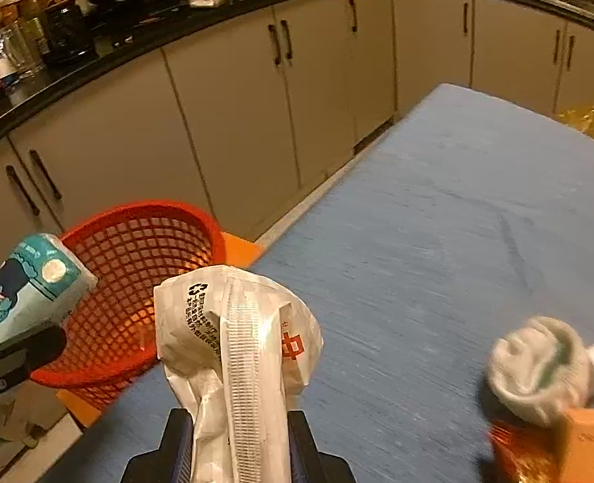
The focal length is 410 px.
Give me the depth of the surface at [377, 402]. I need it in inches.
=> Looks like 9 in.
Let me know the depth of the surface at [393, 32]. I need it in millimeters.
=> Around 1591 mm.
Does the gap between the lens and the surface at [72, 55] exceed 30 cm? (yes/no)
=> yes
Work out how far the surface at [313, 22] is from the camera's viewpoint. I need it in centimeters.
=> It's about 118 cm away.
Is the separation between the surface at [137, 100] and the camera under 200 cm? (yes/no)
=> yes
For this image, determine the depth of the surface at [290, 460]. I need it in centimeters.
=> Depth: 10 cm.
